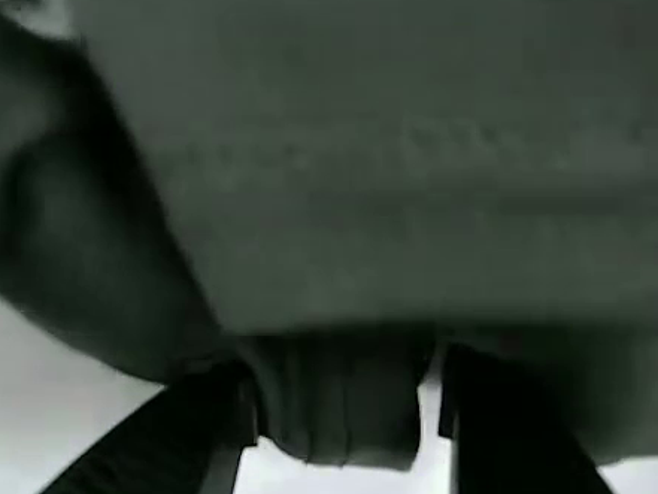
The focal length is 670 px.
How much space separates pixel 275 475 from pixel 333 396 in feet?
0.102

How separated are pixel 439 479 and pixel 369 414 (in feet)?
0.107

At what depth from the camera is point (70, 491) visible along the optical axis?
8.8 cm

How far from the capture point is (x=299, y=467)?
134 mm

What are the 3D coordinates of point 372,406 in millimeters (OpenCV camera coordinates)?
(7, 27, 114)

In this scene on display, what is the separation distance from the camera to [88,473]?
91mm

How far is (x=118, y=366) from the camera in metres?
0.121

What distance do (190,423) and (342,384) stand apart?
0.087 feet

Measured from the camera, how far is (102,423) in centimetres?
12.9

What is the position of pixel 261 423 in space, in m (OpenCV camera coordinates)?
(-0.012, 0.032, 0.120)

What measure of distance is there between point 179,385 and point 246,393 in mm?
11

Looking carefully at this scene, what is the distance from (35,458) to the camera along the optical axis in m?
0.131

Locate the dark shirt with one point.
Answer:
[427,129]

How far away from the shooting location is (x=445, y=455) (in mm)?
134

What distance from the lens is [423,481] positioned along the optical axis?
13.6 cm
